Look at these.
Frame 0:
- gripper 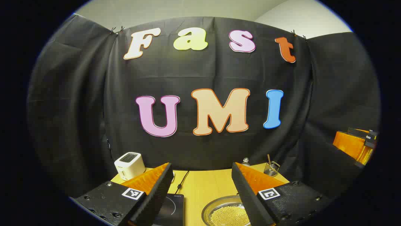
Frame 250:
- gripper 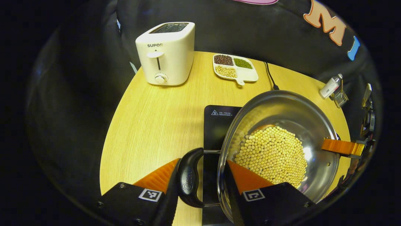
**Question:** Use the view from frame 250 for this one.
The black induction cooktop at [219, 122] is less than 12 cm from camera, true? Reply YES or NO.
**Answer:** NO

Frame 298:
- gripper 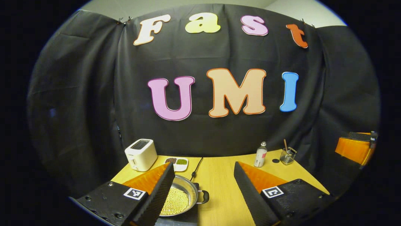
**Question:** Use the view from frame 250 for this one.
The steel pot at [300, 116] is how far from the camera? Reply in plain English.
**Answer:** Judging by eye, the steel pot at [300, 116] is 18 cm from the camera.

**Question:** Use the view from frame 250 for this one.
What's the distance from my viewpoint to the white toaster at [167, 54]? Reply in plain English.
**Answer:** The range from the camera to the white toaster at [167, 54] is 23 cm.

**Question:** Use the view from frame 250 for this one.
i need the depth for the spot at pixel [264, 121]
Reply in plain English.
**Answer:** The distance between the camera and the spot at pixel [264, 121] comes out to 20 cm.

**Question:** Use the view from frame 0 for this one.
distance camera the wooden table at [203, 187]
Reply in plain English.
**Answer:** Along the camera's viewing axis, the wooden table at [203, 187] is 57 cm out.

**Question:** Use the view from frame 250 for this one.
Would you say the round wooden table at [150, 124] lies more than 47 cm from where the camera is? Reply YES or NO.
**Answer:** NO

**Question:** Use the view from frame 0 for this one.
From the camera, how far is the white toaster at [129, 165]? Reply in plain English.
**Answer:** The white toaster at [129, 165] sits 55 cm from the camera.

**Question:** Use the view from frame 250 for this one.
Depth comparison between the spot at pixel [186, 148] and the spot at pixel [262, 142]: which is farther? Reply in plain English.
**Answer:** Of the spot at pixel [186, 148] and the spot at pixel [262, 142], the one farther from the camera is the spot at pixel [186, 148].

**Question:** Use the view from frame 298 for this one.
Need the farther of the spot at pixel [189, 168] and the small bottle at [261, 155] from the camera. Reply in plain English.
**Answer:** For the spot at pixel [189, 168] versus the small bottle at [261, 155], the deeper object is the spot at pixel [189, 168].

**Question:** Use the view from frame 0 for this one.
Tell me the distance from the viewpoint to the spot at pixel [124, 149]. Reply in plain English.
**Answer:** Relative to the camera, the spot at pixel [124, 149] sits at a depth of 72 cm.

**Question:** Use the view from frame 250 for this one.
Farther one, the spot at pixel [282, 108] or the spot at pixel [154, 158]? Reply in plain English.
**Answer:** Ranking the spot at pixel [282, 108] and the spot at pixel [154, 158] by depth, the farther comes out as the spot at pixel [154, 158].

